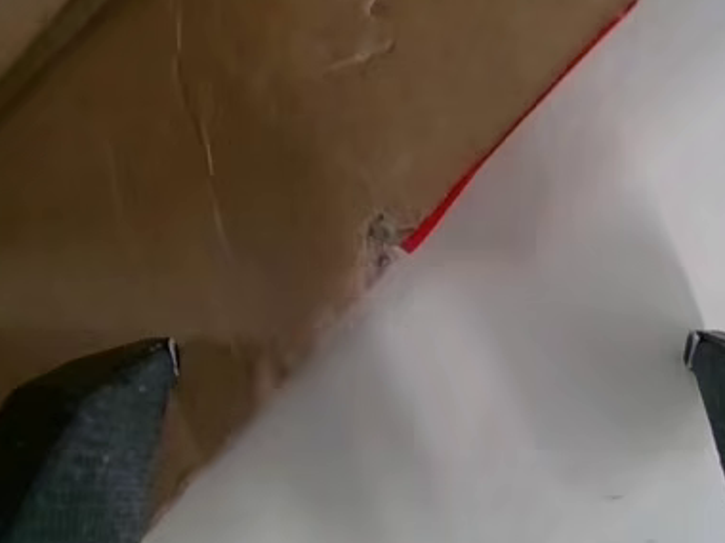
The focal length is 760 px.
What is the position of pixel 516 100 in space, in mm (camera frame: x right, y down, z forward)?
(19, -22, 95)

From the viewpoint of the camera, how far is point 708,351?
92 mm

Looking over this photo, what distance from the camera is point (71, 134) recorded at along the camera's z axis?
4.02 inches

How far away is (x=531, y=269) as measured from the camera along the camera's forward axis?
10.9 centimetres

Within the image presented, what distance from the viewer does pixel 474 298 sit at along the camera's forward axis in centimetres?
11.1

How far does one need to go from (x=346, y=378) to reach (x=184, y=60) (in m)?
0.051

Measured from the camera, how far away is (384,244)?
0.325 ft

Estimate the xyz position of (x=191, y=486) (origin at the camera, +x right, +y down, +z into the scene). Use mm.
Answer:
(-26, 33, 115)

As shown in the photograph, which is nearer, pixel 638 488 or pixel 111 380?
pixel 111 380

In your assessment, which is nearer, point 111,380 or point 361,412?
point 111,380

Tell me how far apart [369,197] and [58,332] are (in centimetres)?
4.7

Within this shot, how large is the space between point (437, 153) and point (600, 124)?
1.04 inches

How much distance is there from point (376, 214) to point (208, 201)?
0.022m

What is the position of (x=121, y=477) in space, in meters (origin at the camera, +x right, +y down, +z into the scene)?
(-0.026, 0.023, 0.083)

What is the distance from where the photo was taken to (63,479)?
69mm

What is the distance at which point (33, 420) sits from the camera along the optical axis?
0.073 m

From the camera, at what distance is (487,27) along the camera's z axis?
0.093m

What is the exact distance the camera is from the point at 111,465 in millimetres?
81

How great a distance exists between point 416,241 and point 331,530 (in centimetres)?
4.7

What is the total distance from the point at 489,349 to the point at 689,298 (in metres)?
0.030
